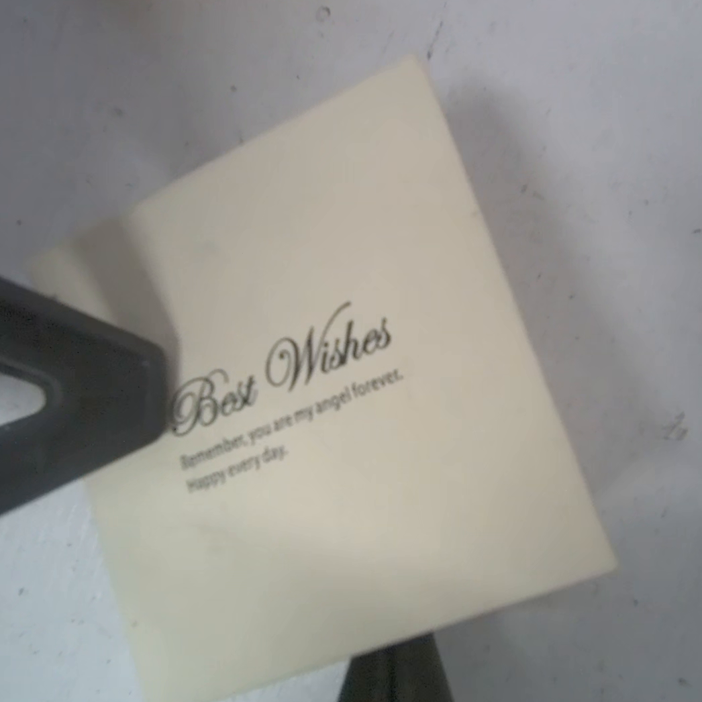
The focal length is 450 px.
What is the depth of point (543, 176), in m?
0.099
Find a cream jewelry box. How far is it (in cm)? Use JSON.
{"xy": [350, 380], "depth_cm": 7.5}
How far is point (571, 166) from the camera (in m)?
0.099
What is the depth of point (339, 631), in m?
0.073
